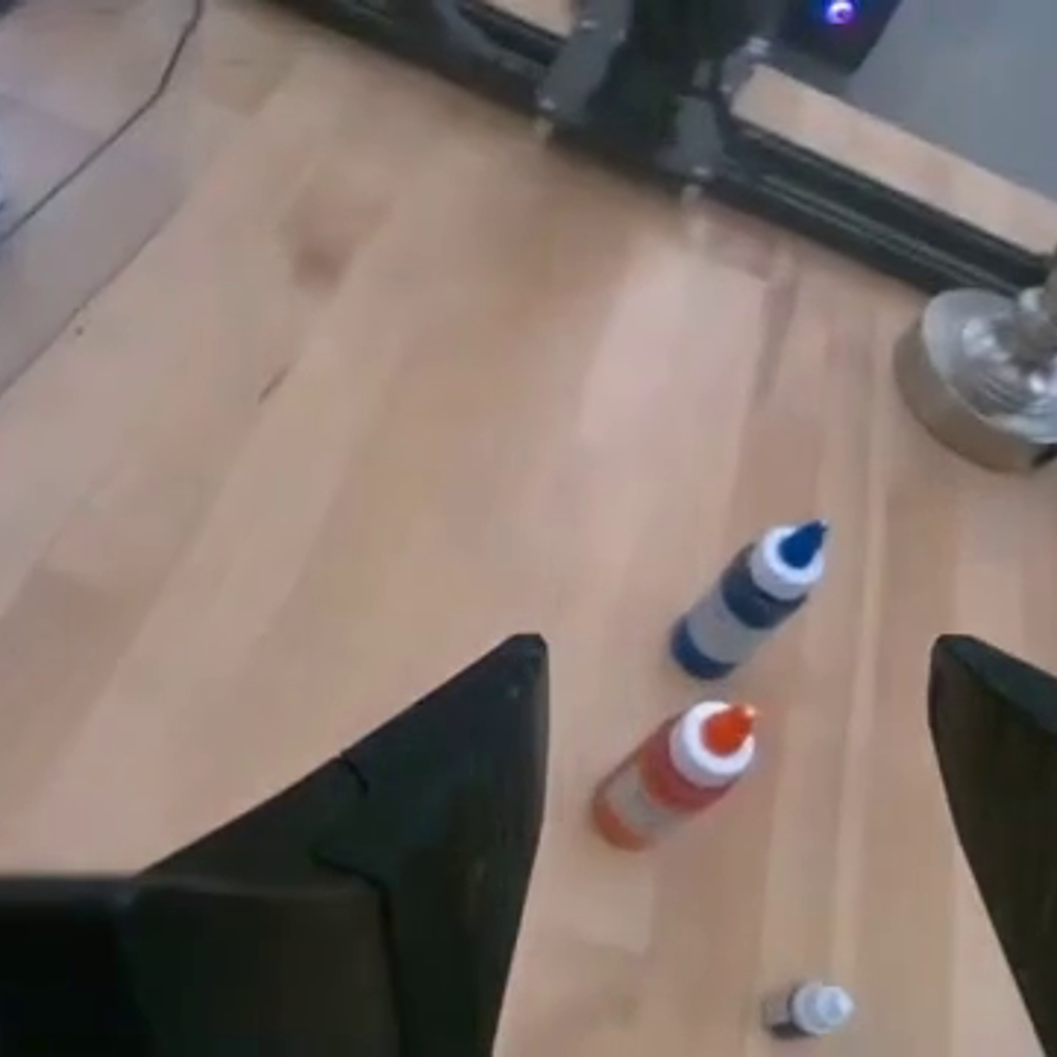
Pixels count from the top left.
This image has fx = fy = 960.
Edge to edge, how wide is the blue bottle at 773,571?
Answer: 3.2 cm
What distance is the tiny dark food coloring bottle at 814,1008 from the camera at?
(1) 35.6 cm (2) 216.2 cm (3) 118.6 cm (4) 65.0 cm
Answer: 1
